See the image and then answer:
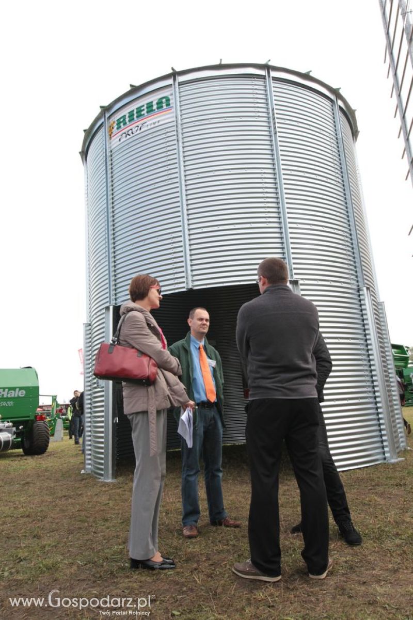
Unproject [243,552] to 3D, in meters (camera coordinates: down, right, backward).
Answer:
(1.77, 0.27, -3.24)

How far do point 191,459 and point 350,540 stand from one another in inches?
55.6

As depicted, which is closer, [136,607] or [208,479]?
[136,607]

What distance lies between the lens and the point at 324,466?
3.36 meters

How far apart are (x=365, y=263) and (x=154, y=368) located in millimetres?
5425

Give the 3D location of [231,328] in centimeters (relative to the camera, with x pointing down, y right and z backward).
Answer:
(42, 56, -1008)

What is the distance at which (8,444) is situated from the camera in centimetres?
1113

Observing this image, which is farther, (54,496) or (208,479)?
(54,496)

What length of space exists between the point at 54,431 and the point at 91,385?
540 inches

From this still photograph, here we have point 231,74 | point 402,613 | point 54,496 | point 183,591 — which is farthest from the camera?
point 231,74

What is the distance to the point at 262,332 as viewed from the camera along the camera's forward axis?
2826 mm

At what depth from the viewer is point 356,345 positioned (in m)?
6.63

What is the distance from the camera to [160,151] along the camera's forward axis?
7.04 metres

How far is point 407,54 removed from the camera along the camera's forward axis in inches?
213

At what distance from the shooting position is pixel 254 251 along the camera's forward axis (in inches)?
252

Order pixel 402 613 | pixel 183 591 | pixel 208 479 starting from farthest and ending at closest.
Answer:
pixel 208 479, pixel 183 591, pixel 402 613

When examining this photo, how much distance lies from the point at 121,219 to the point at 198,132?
6.09 feet

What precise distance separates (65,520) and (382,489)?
342 cm

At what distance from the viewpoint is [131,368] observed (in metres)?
3.04

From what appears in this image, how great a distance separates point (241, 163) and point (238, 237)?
1211mm

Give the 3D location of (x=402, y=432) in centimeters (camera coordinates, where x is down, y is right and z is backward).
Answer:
(208, 333, -751)

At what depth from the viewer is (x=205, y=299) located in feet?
32.4

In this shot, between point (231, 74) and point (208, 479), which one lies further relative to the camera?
point (231, 74)
